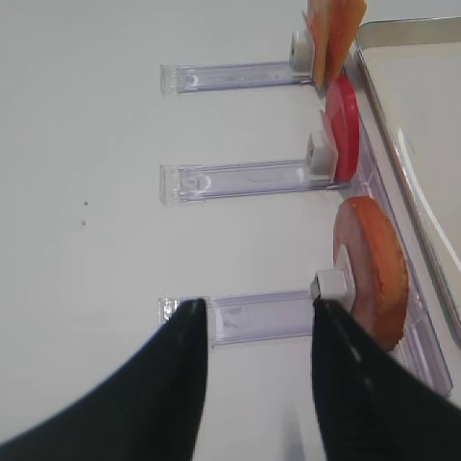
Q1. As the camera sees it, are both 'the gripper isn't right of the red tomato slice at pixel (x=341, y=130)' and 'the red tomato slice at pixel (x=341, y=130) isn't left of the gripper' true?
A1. yes

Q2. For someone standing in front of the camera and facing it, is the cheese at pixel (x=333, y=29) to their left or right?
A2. left

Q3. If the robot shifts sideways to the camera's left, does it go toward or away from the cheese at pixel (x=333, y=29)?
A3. away from

